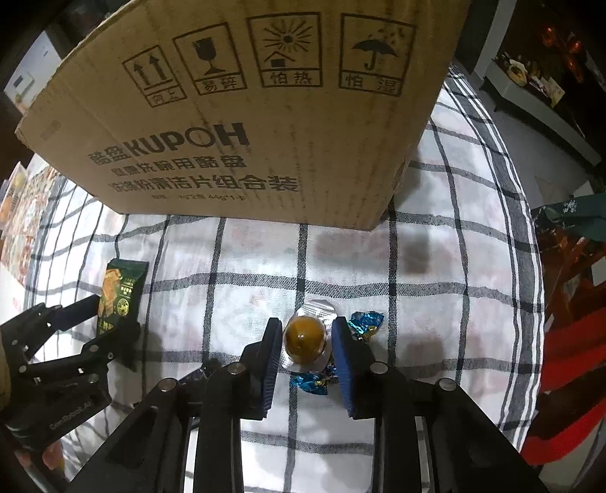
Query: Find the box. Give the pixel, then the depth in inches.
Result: (242, 113), 2.5 inches
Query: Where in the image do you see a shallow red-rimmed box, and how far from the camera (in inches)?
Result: not in view
